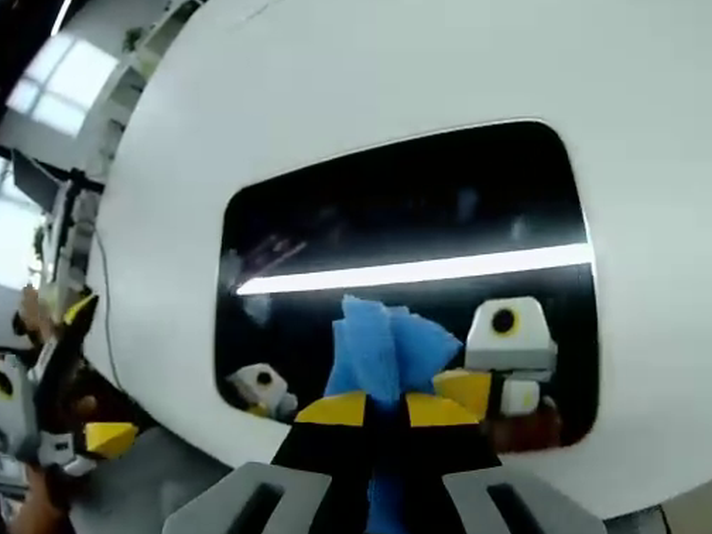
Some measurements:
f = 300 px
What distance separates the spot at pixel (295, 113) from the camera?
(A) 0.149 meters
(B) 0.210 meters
B
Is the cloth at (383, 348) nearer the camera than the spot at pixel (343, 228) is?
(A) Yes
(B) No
A
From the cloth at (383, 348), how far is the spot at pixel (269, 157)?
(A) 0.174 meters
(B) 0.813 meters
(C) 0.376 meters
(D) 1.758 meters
A
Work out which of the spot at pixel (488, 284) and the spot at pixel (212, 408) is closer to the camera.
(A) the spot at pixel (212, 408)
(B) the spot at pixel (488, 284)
B
